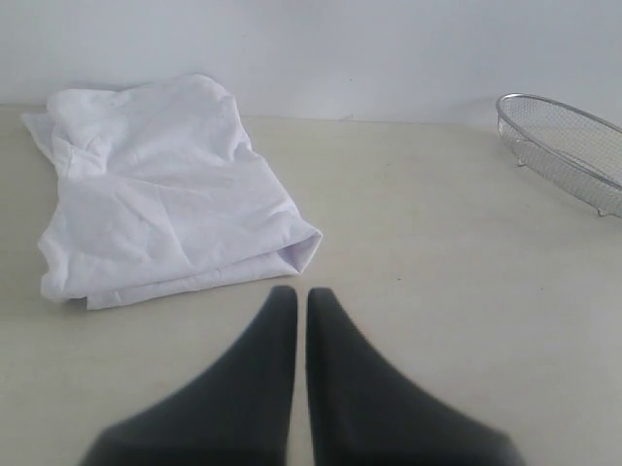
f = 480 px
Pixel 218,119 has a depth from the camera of 57.2 centimeters.
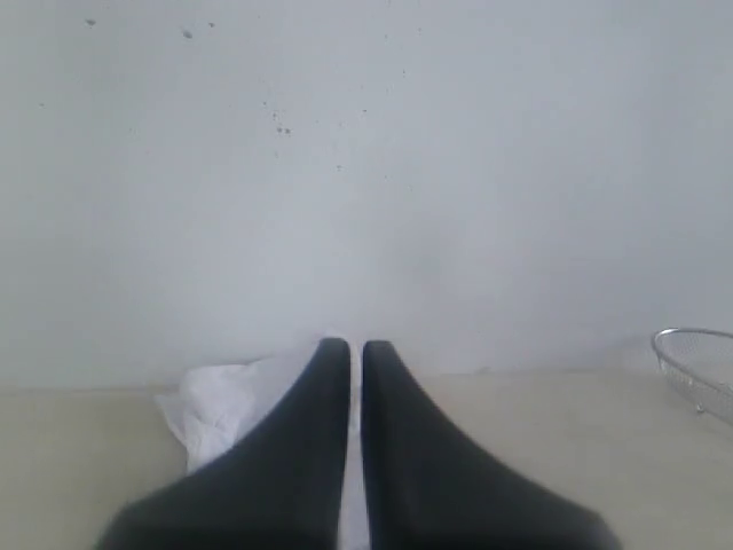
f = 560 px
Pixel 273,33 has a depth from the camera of 60.6 centimeters.
